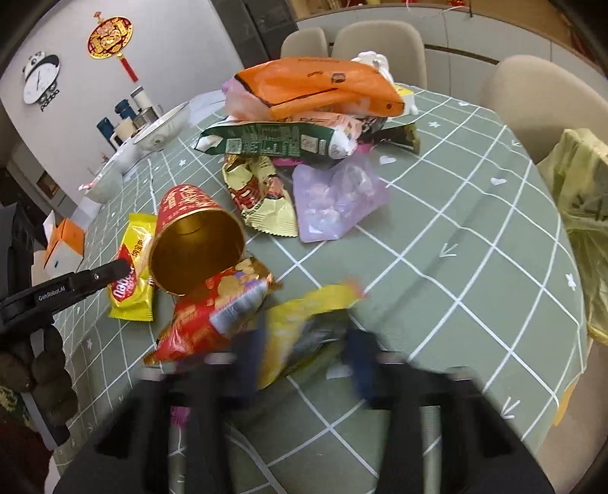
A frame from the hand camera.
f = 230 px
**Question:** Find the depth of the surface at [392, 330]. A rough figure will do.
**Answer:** 120 mm

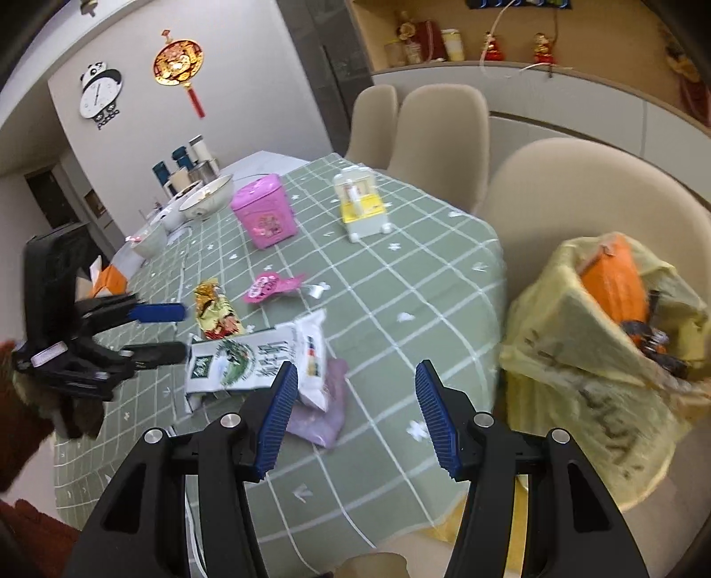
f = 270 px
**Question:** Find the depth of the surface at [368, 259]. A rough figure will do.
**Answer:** 326 mm

